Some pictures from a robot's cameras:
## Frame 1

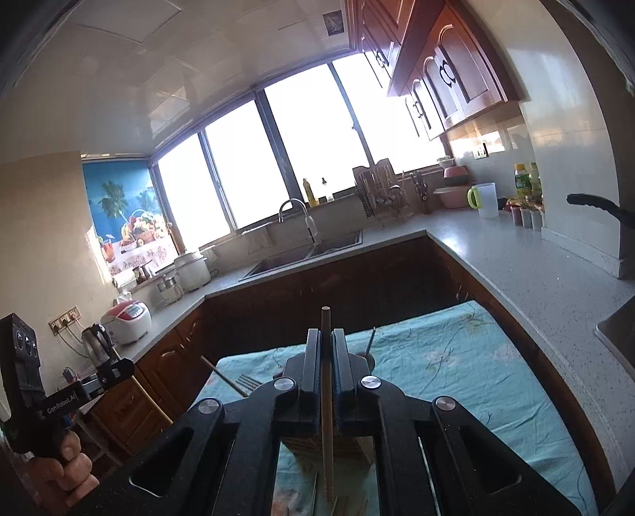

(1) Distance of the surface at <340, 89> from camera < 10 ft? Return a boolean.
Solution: True
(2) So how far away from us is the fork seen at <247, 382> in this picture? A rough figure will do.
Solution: Approx. 2 ft.
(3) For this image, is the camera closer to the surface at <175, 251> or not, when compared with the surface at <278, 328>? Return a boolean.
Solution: False
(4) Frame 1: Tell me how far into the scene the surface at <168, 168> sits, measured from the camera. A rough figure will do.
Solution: Approx. 7 ft.
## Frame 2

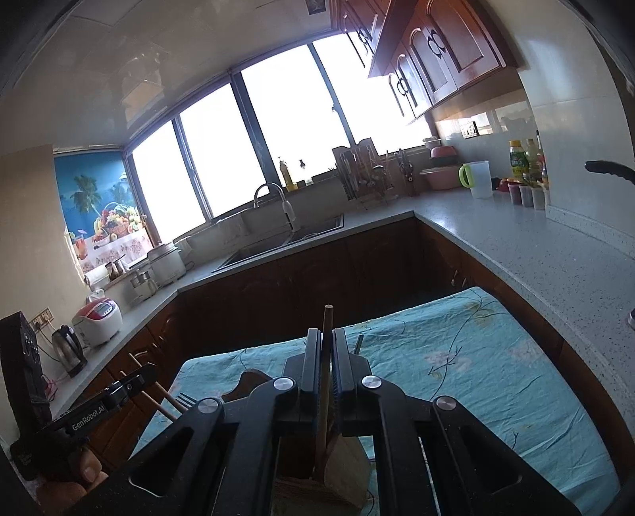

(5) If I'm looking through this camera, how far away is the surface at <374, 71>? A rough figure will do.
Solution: Approx. 4 ft.
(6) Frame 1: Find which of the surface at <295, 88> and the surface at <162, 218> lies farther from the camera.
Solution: The surface at <162, 218>.
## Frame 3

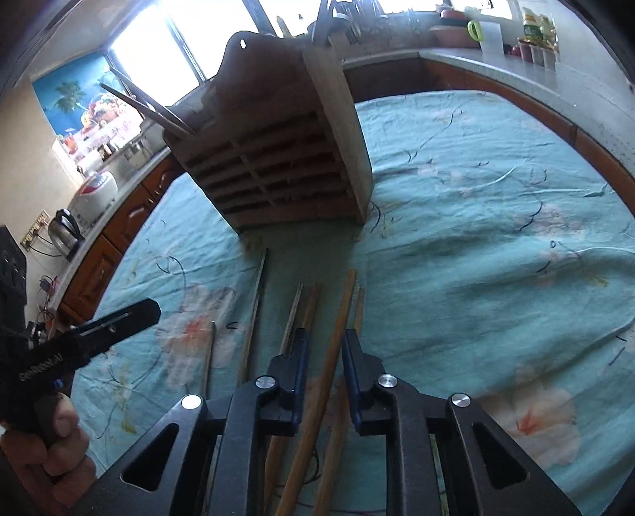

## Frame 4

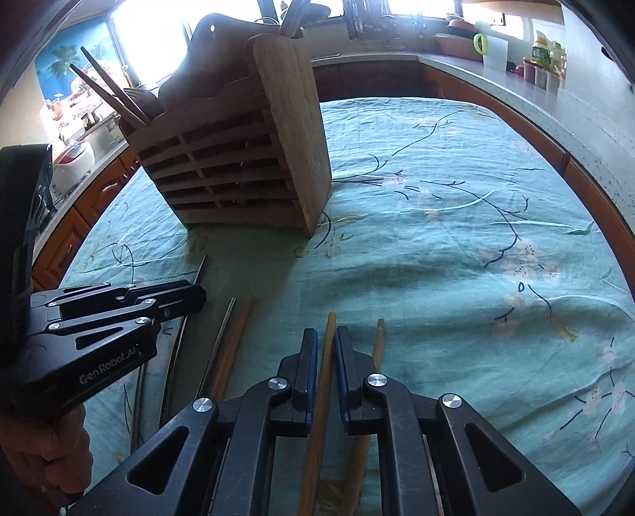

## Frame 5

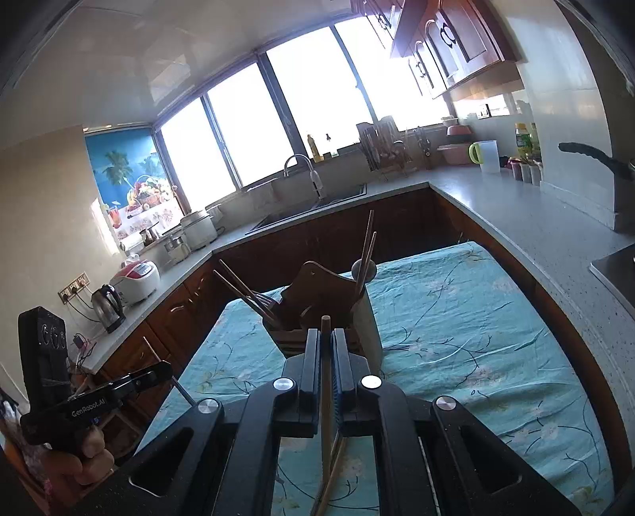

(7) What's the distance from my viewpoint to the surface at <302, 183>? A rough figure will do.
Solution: Approx. 6 ft.
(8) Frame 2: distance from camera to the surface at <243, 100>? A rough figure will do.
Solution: Approx. 5 ft.
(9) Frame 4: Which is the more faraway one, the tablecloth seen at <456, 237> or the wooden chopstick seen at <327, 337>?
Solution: The tablecloth.
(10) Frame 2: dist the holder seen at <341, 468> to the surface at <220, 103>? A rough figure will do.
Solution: Approx. 7 ft.
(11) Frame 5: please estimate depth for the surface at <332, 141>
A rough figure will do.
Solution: Approx. 6 ft.
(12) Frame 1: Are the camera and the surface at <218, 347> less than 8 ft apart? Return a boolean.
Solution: True
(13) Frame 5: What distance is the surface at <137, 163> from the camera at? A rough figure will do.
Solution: Approx. 5 ft.
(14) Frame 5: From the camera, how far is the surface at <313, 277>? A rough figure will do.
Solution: Approx. 1 ft.
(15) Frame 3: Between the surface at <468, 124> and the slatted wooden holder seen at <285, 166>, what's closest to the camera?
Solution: The slatted wooden holder seen at <285, 166>.
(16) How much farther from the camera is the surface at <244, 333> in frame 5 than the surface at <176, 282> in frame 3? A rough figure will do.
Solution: 1 ft.
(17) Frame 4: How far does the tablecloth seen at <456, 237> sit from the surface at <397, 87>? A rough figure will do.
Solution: Approx. 4 ft.
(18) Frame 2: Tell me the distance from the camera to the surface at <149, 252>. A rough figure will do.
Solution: Approx. 5 ft.
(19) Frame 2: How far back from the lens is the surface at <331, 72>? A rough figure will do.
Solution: Approx. 5 ft.
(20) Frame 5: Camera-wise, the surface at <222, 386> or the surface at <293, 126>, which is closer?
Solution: The surface at <222, 386>.
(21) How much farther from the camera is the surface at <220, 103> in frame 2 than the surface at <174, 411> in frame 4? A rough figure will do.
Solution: 5 ft.
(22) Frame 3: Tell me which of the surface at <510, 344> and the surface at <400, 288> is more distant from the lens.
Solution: The surface at <400, 288>.
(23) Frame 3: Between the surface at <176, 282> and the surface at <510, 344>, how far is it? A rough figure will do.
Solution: Approx. 1 ft.
